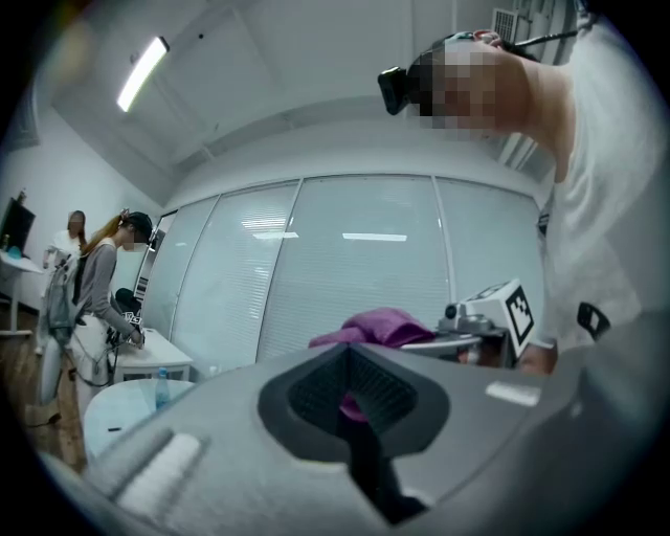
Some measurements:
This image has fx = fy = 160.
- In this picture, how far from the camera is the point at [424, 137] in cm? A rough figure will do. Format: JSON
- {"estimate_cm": 132}
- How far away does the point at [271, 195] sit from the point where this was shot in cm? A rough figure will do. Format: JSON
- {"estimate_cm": 135}
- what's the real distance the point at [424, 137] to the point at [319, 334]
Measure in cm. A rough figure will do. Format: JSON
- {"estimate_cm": 210}
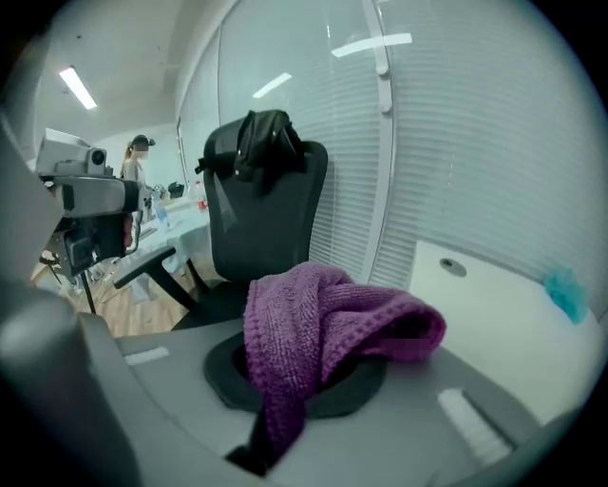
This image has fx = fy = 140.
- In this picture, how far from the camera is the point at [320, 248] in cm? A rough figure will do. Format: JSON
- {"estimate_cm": 64}
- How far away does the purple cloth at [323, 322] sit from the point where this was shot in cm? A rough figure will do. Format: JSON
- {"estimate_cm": 6}
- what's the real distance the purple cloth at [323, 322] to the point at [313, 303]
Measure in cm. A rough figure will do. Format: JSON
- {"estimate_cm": 1}
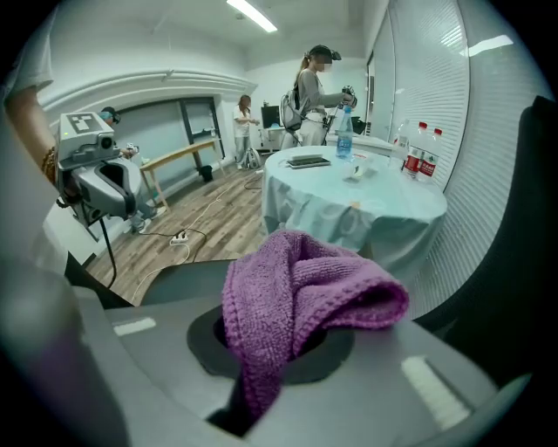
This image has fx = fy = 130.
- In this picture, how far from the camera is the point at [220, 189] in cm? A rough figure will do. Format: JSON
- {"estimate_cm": 220}
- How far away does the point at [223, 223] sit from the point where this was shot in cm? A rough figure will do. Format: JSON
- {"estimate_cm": 145}
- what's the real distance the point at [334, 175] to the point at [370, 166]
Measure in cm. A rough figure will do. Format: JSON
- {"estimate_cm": 25}
